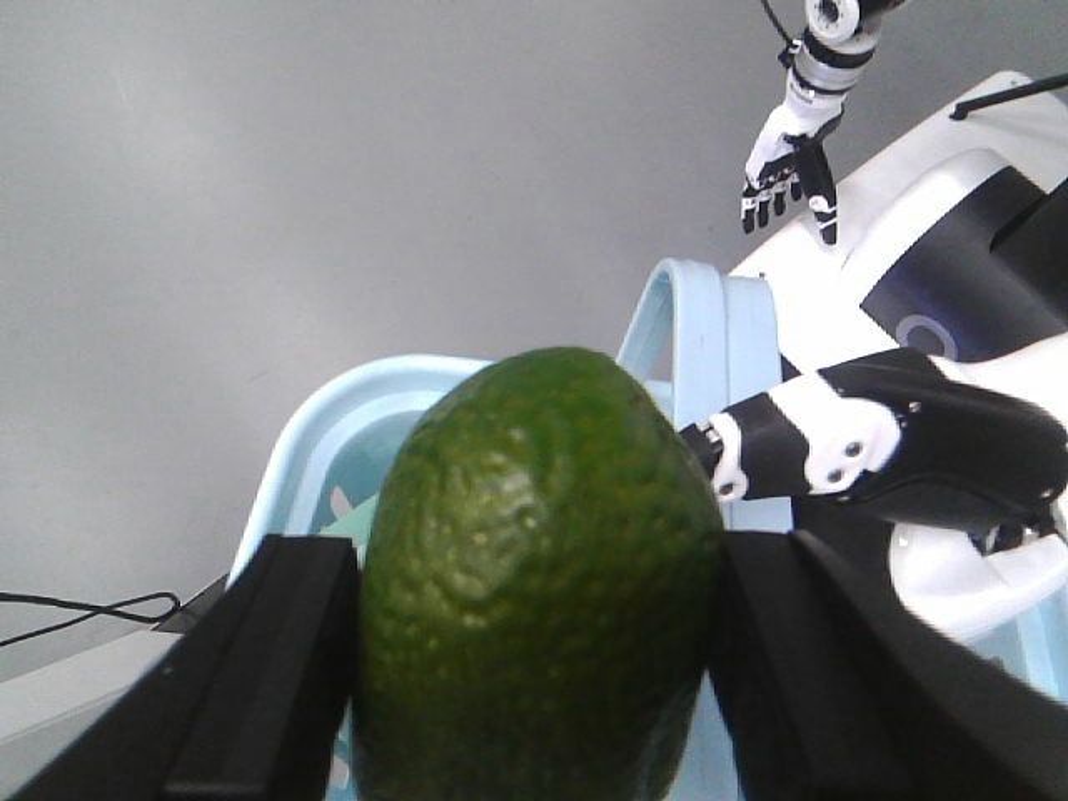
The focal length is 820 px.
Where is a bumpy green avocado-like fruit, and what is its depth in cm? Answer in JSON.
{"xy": [543, 554], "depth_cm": 10.0}
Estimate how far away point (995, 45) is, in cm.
135.8
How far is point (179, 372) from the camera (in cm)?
116.3
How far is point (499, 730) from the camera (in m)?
0.10
